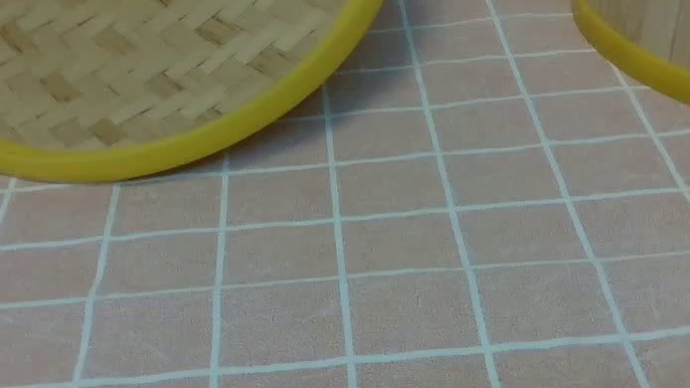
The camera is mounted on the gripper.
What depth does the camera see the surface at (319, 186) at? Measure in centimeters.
39 cm.
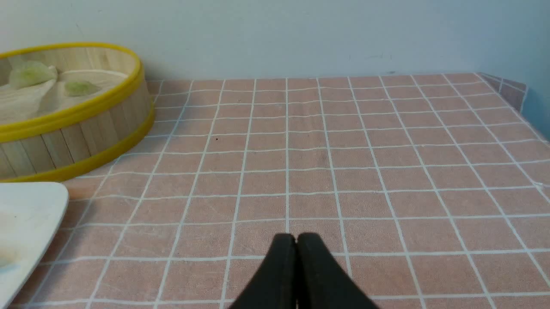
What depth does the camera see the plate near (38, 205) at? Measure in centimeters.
35 cm.
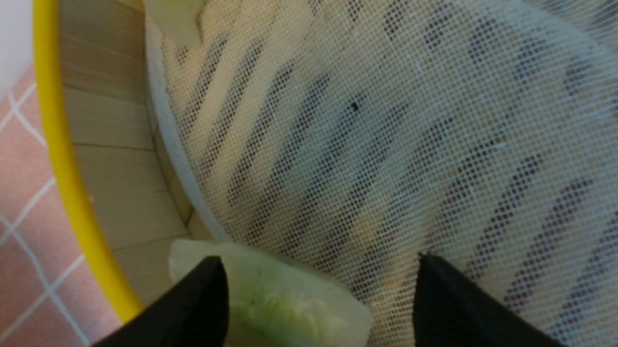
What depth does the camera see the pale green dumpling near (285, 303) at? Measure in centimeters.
12 cm.
